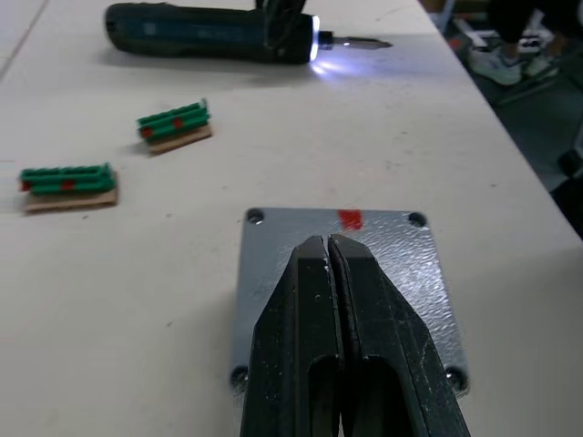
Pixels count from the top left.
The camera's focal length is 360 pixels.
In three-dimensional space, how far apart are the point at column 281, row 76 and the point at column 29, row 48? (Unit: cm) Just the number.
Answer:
23.3
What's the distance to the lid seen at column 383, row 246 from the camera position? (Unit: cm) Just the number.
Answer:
13.9
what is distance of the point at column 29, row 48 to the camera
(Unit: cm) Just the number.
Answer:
31.9
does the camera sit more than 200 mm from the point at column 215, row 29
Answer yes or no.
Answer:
Yes
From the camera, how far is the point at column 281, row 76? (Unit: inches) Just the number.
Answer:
12.0
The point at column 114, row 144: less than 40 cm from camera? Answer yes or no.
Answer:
Yes
